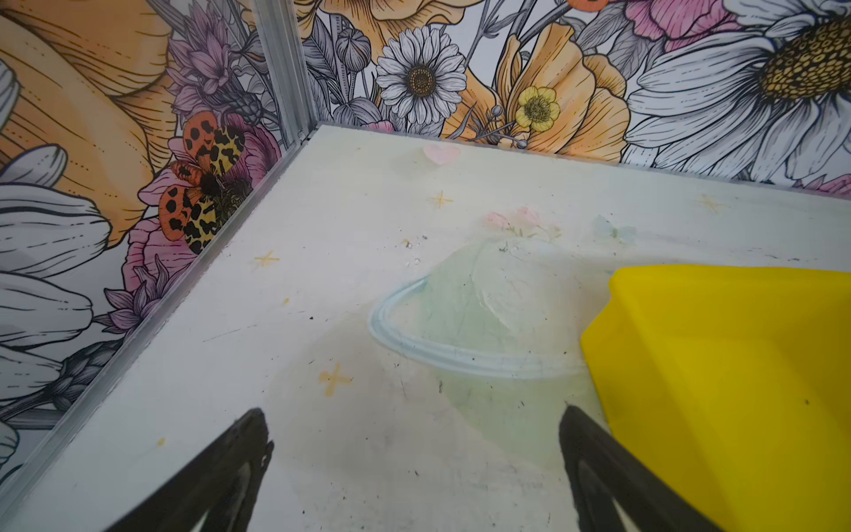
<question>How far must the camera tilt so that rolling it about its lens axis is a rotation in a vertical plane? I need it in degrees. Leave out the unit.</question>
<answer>51</answer>
